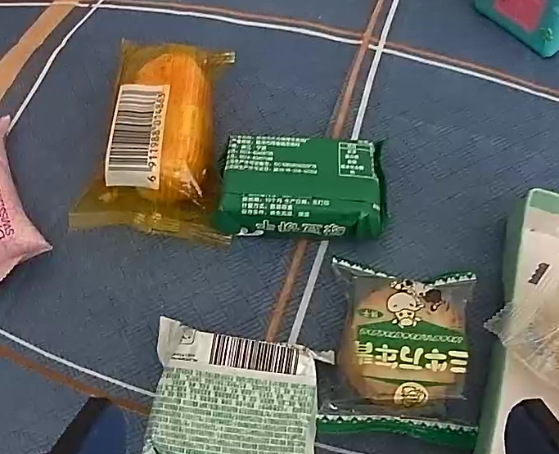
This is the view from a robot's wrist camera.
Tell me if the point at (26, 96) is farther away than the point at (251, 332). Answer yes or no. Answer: Yes.
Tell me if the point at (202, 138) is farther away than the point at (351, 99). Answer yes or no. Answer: No.
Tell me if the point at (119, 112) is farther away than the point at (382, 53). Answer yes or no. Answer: No.
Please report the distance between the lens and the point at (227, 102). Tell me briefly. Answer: The distance from the camera to the point at (227, 102) is 27 cm.
